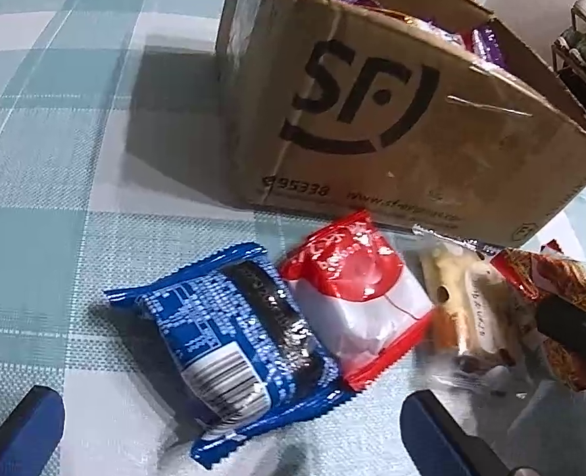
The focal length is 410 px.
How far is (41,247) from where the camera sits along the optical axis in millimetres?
147

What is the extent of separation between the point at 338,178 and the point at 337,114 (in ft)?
0.118

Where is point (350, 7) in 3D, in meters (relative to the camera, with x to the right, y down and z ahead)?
(0.021, -0.074, 0.115)

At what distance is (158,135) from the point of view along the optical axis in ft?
0.675

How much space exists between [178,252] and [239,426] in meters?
0.083

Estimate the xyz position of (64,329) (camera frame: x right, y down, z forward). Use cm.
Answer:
(-8.5, 3.4, 13.1)

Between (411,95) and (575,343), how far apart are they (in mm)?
128

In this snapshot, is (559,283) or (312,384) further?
(559,283)

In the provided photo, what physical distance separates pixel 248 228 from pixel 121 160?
0.074 metres

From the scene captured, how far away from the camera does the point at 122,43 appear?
0.254 meters

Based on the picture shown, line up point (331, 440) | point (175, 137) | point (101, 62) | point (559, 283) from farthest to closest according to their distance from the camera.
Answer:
point (101, 62)
point (175, 137)
point (559, 283)
point (331, 440)

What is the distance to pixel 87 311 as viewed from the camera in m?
0.139

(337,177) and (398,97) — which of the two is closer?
(398,97)

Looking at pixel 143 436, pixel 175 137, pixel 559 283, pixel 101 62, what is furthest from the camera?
pixel 101 62

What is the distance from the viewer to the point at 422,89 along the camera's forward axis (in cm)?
14.0

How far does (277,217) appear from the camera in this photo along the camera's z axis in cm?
19.6

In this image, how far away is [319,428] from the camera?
0.466 ft

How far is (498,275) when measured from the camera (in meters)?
0.200

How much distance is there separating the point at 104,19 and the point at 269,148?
0.758ft

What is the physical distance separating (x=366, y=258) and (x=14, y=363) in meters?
0.145

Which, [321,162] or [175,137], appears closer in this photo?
[321,162]

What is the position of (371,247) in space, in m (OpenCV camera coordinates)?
(0.033, 0.004, 0.170)

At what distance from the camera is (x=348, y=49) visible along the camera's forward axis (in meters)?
0.126
